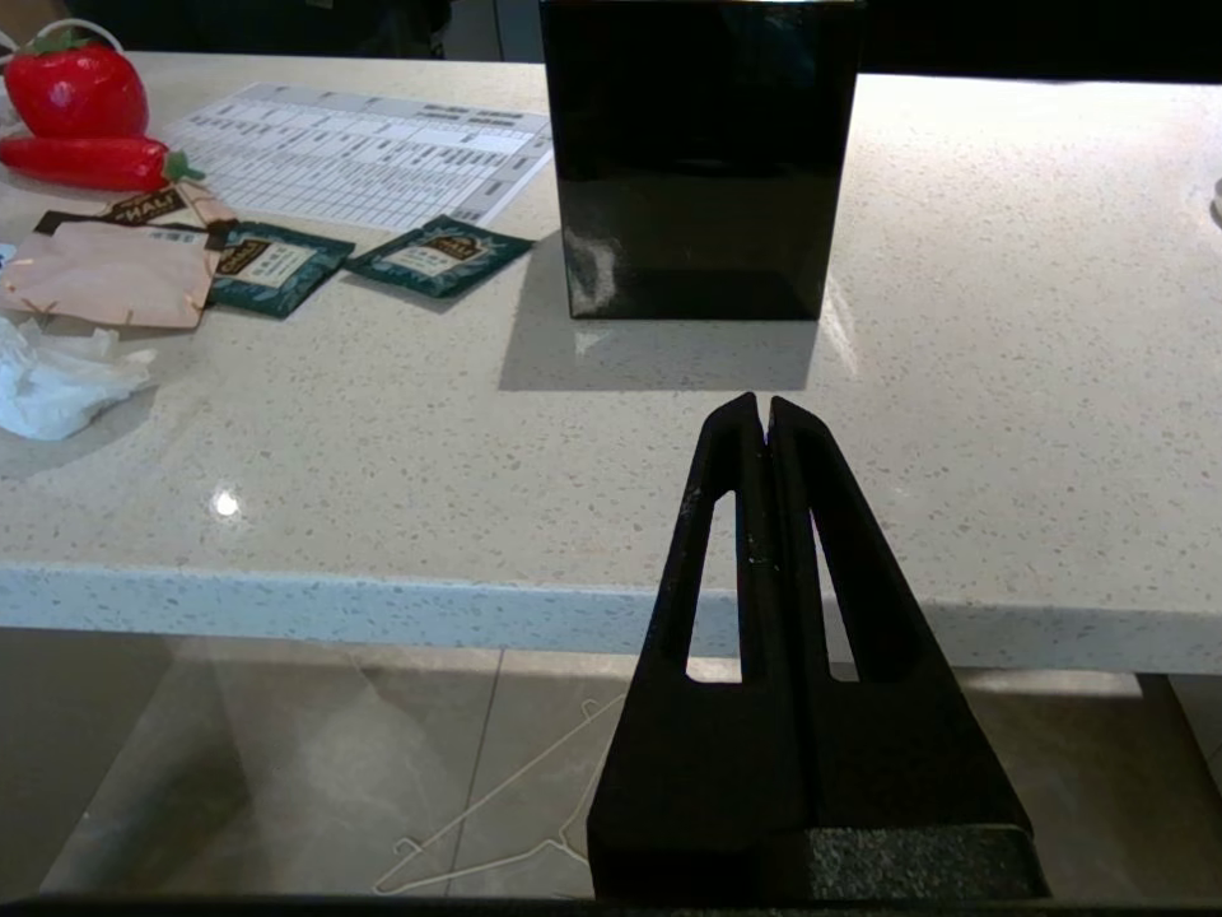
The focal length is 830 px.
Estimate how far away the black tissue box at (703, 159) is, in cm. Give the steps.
Physical size ≈ 12.7 cm
Edges: (555, 159), (843, 159)
Size in the image = 843 - 555 = 288 px
Distance from the camera = focal length · physical size / size in the image = 830 · 12.7 / 288 = 36.6 cm
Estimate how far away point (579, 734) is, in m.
1.128
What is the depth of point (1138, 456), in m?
0.355
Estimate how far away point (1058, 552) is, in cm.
31.3
